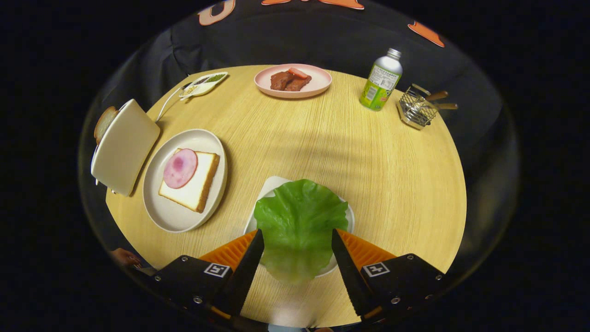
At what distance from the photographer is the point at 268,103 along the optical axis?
0.306m

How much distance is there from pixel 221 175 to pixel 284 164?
10.0 cm

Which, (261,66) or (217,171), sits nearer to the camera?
(217,171)

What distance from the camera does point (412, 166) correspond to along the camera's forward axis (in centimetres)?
23.8

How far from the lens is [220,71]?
42.8cm

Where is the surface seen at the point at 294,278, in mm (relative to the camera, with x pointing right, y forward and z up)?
(-5, 130, -137)

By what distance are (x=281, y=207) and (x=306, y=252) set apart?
66 mm

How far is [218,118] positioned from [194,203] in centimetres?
22.6

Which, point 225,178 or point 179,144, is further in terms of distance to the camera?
point 179,144

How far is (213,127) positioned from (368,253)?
0.356 m

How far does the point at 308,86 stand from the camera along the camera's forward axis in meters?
0.332

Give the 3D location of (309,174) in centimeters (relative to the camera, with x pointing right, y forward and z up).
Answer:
(1.7, 23.4, -0.4)

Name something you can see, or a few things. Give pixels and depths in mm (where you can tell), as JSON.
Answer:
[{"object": "cream plate", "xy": [162, 207]}, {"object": "pink plate", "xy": [267, 83], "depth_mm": 338}, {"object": "leafy greens", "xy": [299, 225], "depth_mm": 154}, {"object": "small white tray", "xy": [271, 187]}, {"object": "round worktop", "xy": [322, 139], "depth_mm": 261}, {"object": "bottle", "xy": [381, 80], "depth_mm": 217}]

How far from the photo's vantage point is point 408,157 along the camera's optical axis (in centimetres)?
24.6

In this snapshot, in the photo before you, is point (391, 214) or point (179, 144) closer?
point (391, 214)

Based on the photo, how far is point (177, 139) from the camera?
227mm

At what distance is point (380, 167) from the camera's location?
0.777ft

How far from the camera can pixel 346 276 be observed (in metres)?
0.079
